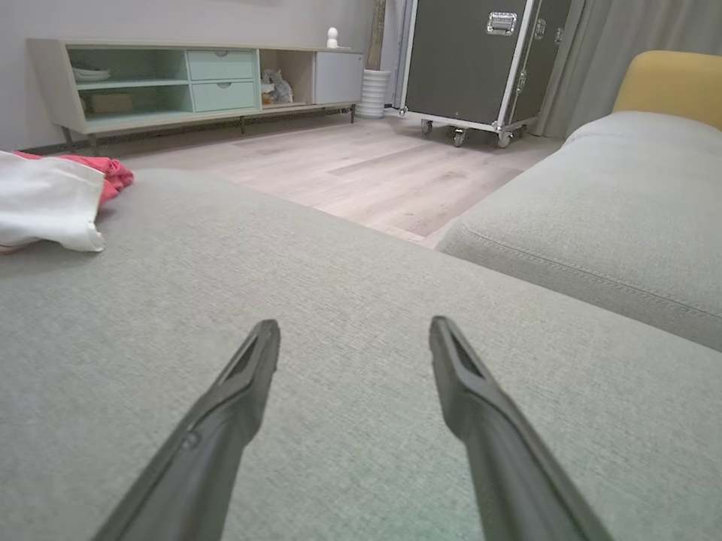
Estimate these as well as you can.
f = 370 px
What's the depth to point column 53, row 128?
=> Along the camera's viewing axis, point column 53, row 128 is 71.3 in out.
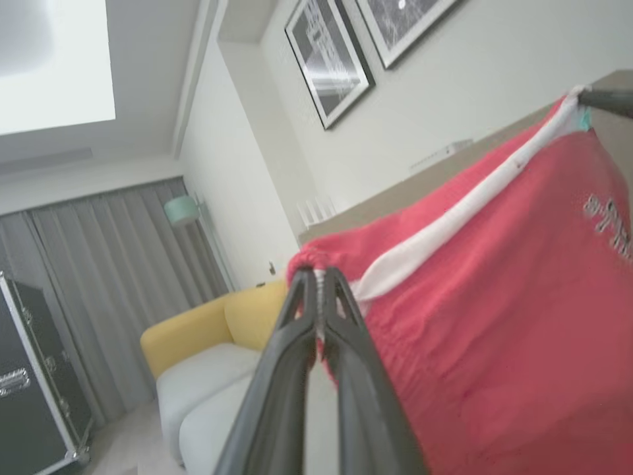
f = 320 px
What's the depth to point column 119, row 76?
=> Along the camera's viewing axis, point column 119, row 76 is 87.6 in out.
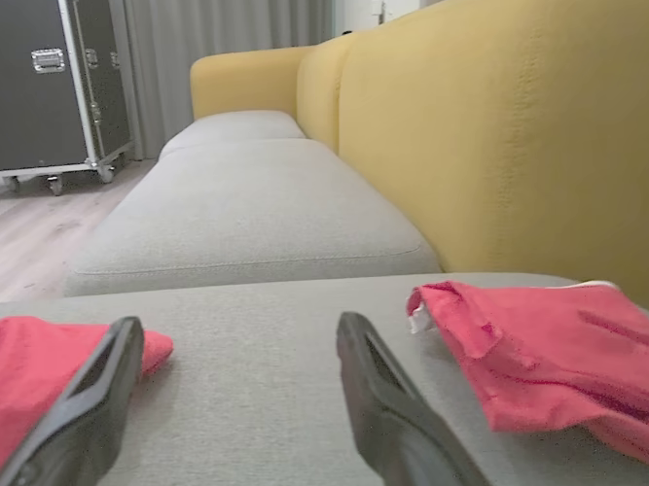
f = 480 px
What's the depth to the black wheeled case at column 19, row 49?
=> Along the camera's viewing axis, the black wheeled case at column 19, row 49 is 89.4 in out.
